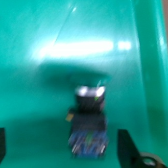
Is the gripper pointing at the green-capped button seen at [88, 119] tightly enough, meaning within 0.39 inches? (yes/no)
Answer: no
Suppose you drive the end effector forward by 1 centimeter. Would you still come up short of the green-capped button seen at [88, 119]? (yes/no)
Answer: yes
